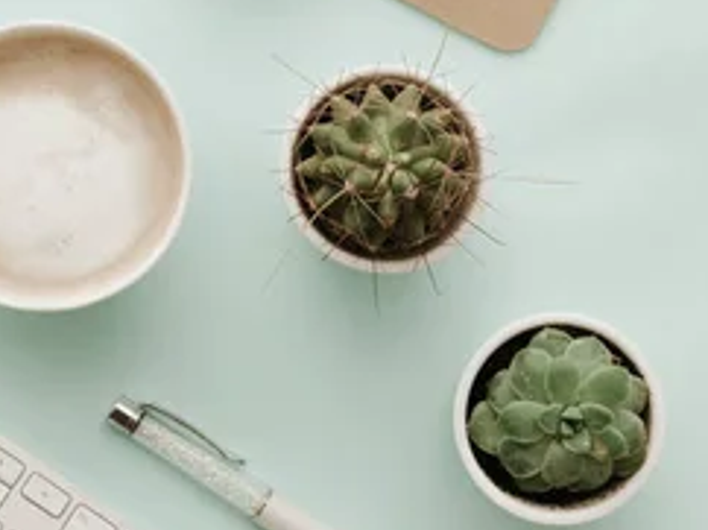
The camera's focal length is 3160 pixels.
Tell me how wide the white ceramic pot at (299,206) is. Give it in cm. 6.5
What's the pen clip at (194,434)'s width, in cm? 0.3
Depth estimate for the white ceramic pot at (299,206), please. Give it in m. 1.004
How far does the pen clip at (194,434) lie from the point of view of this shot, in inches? 40.6
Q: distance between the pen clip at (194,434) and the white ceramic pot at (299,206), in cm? 8.6
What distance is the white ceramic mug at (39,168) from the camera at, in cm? 100.9
